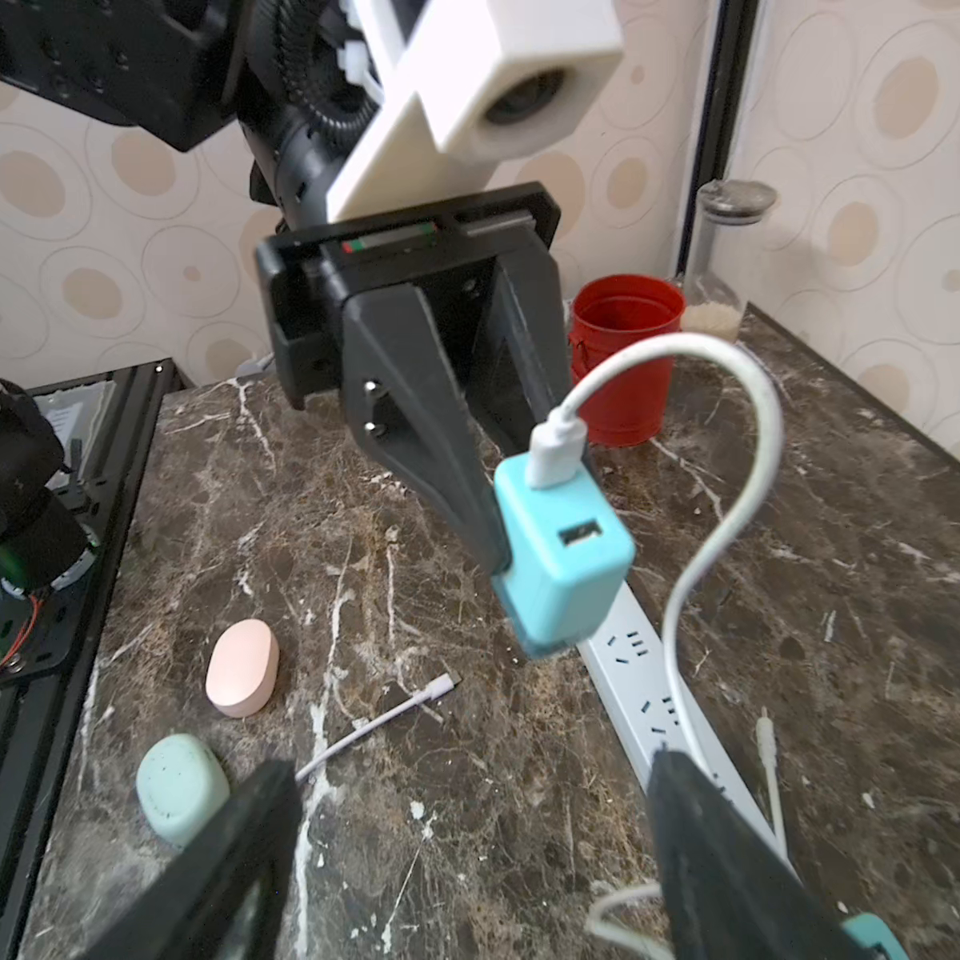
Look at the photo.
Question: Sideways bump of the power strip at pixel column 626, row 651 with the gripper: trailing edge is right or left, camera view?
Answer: left

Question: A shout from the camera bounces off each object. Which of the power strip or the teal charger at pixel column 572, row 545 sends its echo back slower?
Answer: the power strip

